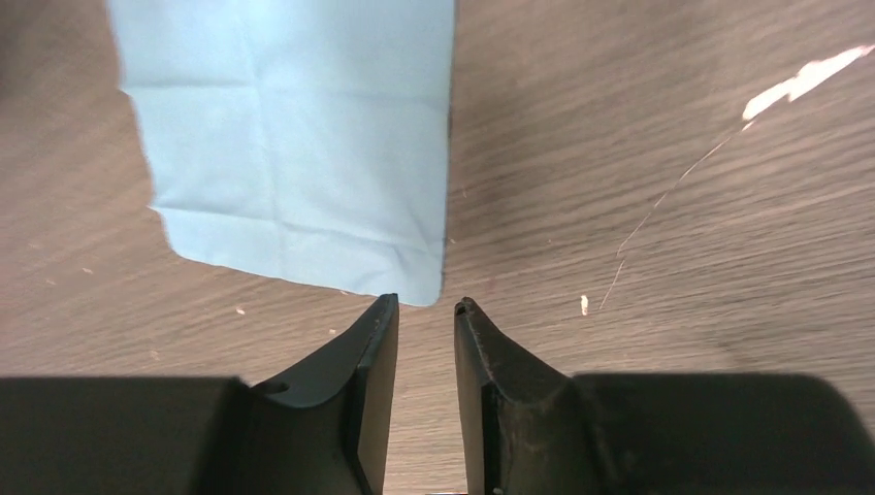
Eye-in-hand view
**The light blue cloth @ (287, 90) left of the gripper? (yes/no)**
Yes.

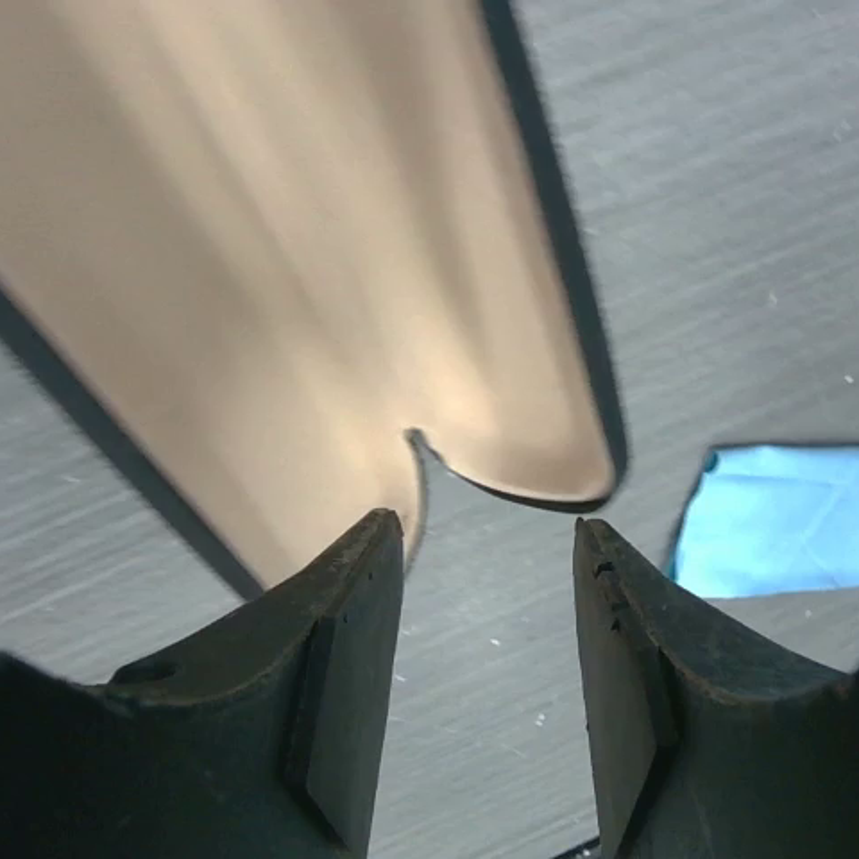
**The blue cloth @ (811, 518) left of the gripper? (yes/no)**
No.

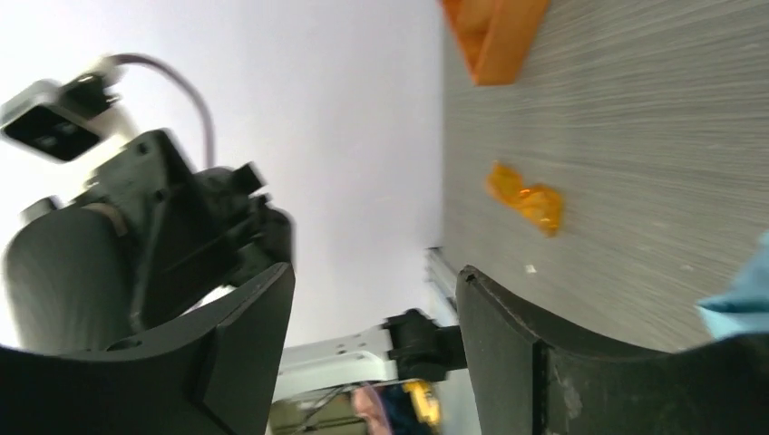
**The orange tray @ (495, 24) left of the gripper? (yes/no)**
No.

